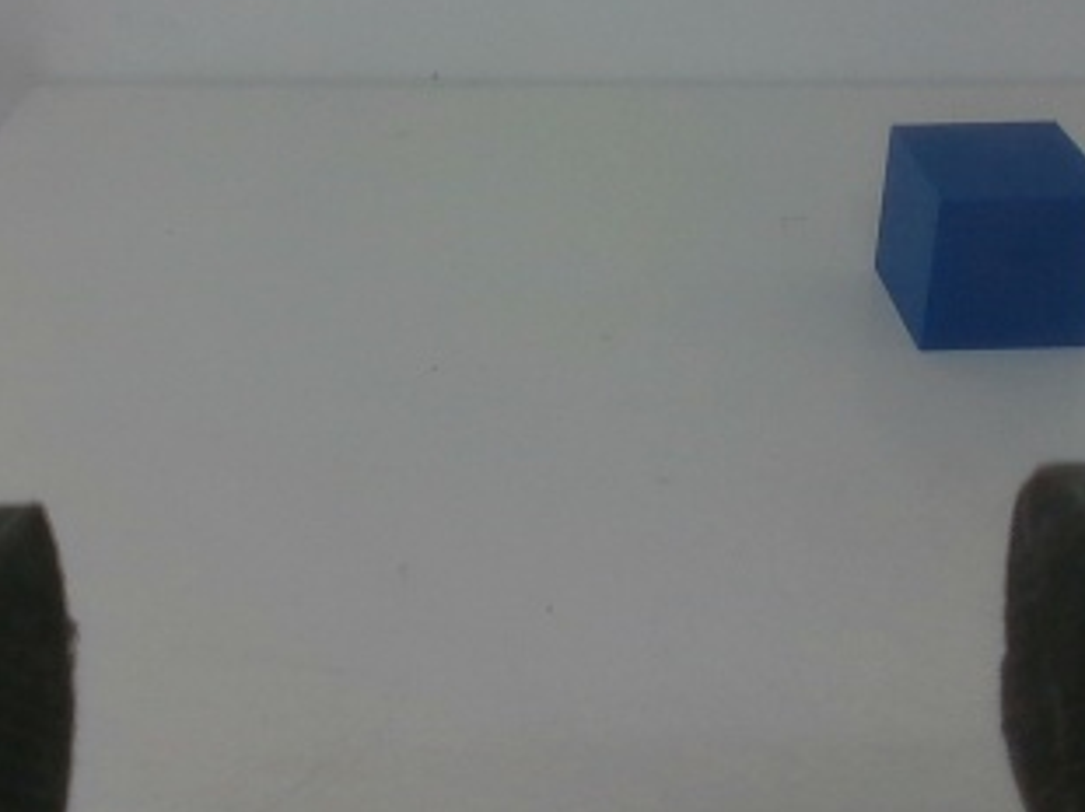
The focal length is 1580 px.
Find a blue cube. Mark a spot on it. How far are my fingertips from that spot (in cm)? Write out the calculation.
Where the fingertips would meet: pixel (552, 609), depth: about 11.9 cm
Blue cube: pixel (1002, 201), depth: about 44.1 cm
Ahead = object depth - fingertip depth = 44.1 - 11.9 = 32.2 cm
Right of the fingertips: about 13.6 cm
Down from the fingertips: about -3.0 cm
Distance = sqrt(ahead^2 + right^2 + down^2) = sqrt(32.2^2 + 13.6^2 + (-3.0)^2) = 35.1 cm
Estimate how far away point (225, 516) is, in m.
0.404
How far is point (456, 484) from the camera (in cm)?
41.4
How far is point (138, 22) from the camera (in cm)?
64.4
